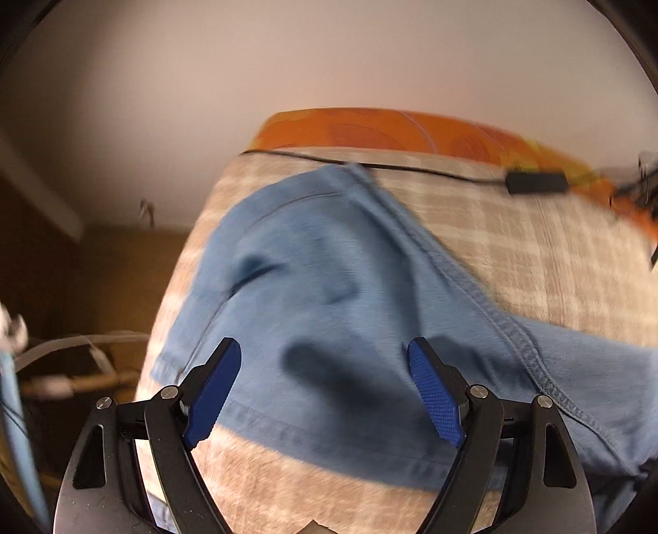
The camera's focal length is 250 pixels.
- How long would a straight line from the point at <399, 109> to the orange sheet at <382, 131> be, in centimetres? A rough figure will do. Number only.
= 5
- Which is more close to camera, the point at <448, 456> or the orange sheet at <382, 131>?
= point at <448, 456>
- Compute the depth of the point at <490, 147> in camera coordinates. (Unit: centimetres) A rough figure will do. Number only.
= 19
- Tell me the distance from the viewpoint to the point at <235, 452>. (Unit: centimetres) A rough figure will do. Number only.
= 11
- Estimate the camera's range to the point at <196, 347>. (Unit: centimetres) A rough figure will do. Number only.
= 15
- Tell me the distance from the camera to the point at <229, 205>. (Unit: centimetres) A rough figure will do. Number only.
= 20
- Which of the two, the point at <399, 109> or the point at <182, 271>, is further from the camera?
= point at <399, 109>
